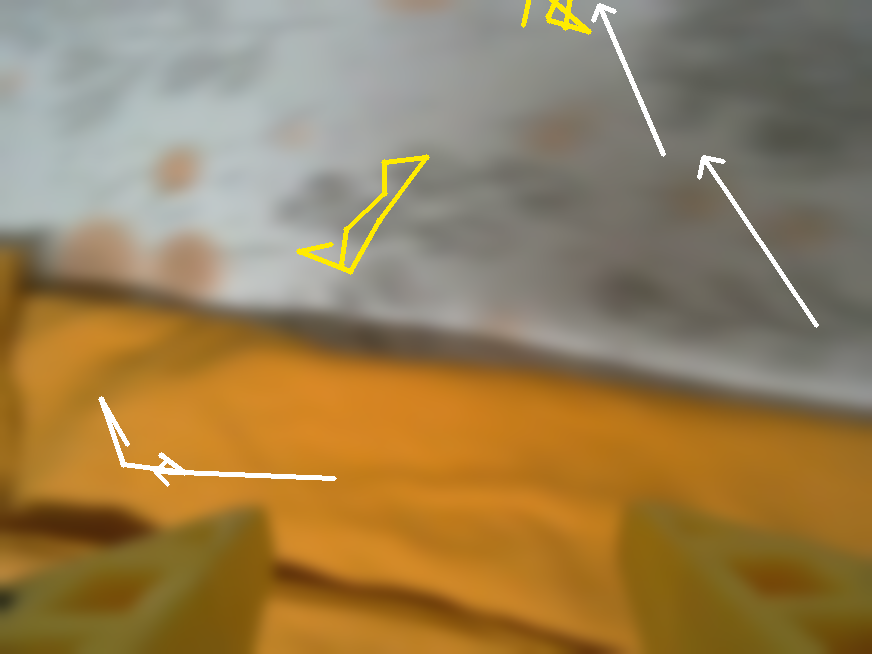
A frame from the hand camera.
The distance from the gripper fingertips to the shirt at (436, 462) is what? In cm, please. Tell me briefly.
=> Approximately 7.6 cm.
